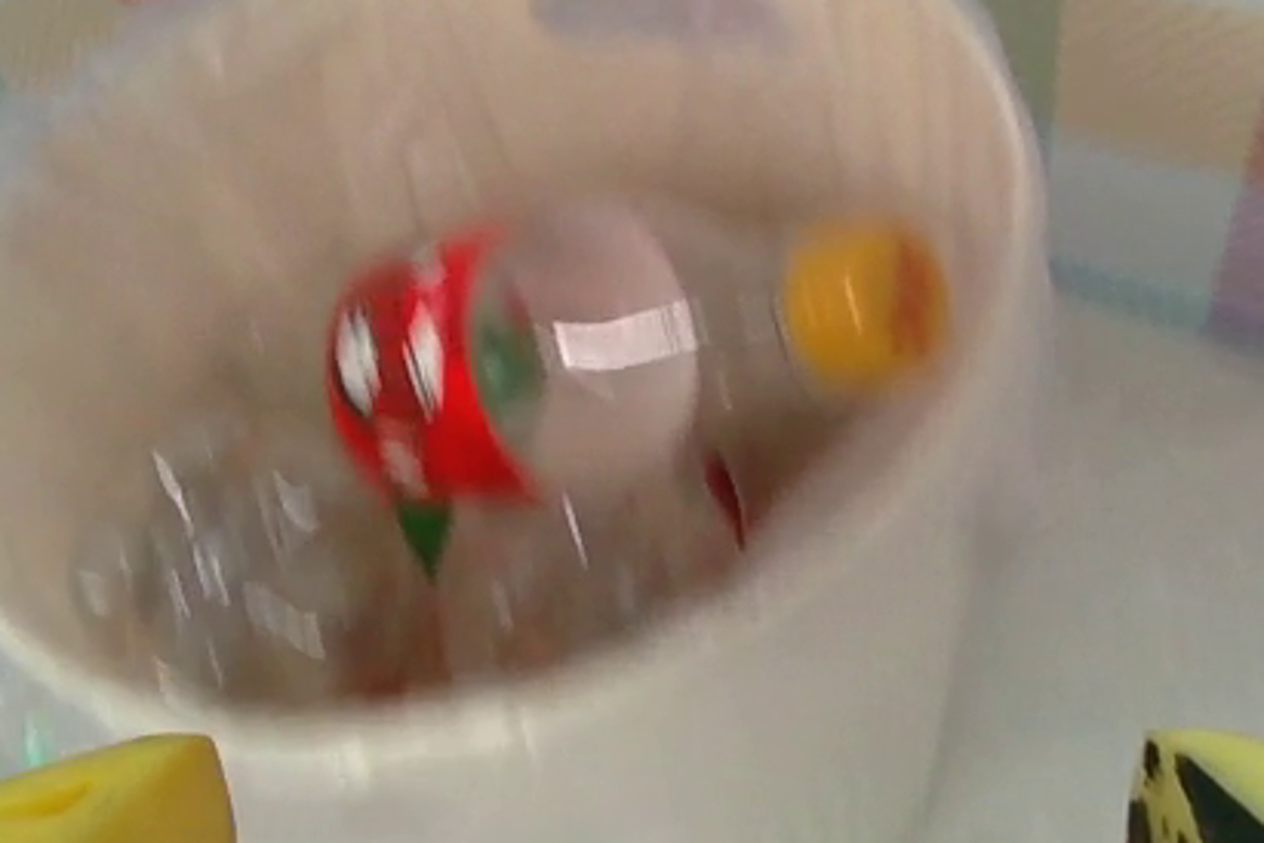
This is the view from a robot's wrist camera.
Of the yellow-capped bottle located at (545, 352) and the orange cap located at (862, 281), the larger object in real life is the yellow-capped bottle.
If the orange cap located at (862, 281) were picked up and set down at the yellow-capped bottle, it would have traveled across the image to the left.
